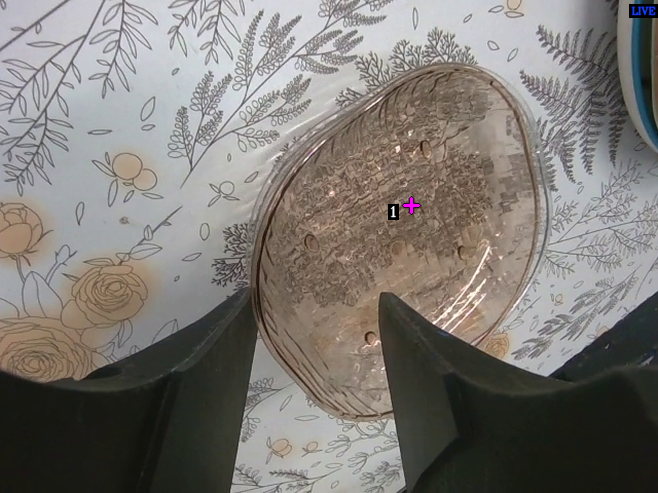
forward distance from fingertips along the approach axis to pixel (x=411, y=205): 5.7 cm
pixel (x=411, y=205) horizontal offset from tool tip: Right 4.4 cm
